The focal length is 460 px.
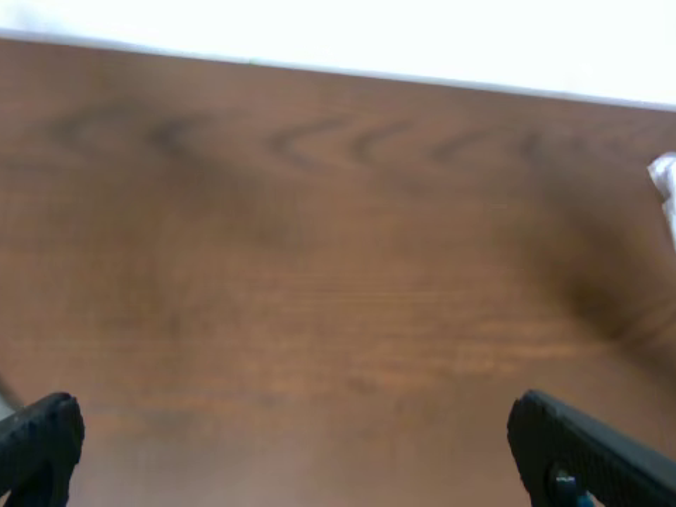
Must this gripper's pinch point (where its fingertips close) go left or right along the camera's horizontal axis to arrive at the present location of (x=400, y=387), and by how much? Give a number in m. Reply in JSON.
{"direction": "right", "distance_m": 0.066}

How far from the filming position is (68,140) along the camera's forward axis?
38.2 centimetres

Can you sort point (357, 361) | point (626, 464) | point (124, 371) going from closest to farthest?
point (626, 464), point (124, 371), point (357, 361)

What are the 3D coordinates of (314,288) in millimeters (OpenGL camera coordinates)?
(-23, -32, -426)

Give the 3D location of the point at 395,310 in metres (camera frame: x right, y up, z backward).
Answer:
(0.054, -0.055, -0.450)

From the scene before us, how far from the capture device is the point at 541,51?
1.835 feet

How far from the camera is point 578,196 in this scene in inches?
23.79

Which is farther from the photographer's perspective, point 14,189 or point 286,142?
point 286,142

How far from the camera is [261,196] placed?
43.5 cm

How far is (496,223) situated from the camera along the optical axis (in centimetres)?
53.7

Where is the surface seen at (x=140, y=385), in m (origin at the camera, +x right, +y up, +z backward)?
(-0.154, -0.102, -0.343)

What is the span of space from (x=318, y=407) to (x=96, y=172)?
0.28 meters

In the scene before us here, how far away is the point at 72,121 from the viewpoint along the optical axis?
0.39 meters

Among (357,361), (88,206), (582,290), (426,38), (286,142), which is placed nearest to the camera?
(88,206)

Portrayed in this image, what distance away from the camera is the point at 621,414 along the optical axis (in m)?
0.52

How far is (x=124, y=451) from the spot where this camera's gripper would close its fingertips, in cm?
29.6

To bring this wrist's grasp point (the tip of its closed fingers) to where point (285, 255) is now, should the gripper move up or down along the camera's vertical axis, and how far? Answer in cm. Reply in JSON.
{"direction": "up", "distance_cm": 3.2}

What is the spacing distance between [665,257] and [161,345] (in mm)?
632

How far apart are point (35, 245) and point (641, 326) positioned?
25.48 inches

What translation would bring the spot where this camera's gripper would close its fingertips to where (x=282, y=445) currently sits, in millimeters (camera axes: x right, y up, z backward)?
(-37, -123, -275)

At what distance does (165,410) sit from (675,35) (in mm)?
698

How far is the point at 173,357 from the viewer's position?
0.36 metres

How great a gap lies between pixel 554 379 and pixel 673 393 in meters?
0.17

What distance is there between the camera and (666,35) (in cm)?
57.5

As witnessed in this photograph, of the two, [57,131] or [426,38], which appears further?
[426,38]

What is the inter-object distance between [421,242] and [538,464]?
406 millimetres
